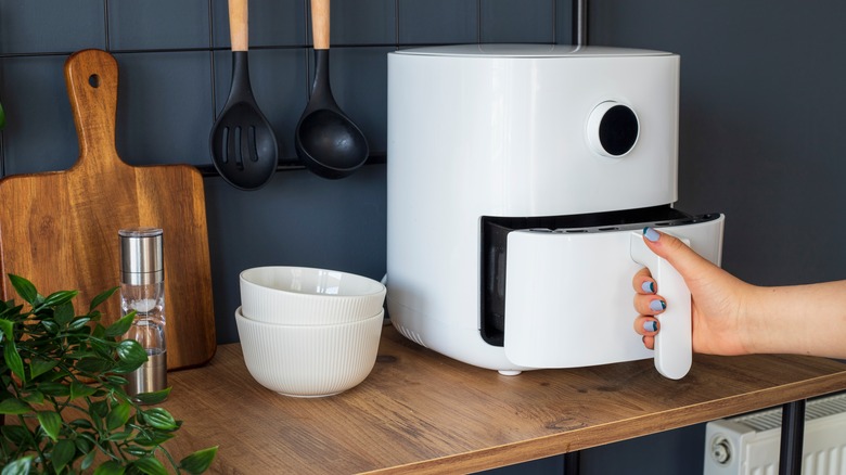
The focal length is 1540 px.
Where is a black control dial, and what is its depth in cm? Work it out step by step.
Location: (613, 129)
Edges: (613, 101), (613, 156)
Apparent size = 156 - 101 = 55 px
True size ≈ 5.2 cm
Depth = focal length × true size / apparent size = 1540 × 5.2 / 55 = 145.6 cm
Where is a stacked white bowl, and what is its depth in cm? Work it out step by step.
Location: (309, 329)
Edges: (235, 319), (379, 337)
Apparent size = √((379 - 235)² + (337 - 319)²) = 145 px
True size ≈ 13.4 cm
Depth = focal length × true size / apparent size = 1540 × 13.4 / 145 = 142.3 cm
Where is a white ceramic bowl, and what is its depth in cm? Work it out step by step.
Location: (309, 355)
Edges: (244, 355), (375, 354)
Apparent size = √((375 - 244)² + (355 - 354)²) = 131 px
True size ≈ 12.2 cm
Depth = focal length × true size / apparent size = 1540 × 12.2 / 131 = 143.4 cm
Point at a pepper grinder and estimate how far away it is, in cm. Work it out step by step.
Location: (144, 304)
Edges: (140, 228), (151, 390)
Apparent size = √((151 - 140)² + (390 - 228)²) = 162 px
True size ≈ 15.1 cm
Depth = focal length × true size / apparent size = 1540 × 15.1 / 162 = 143.5 cm
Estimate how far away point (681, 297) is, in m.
1.41
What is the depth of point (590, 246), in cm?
140.6
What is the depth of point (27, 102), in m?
1.50
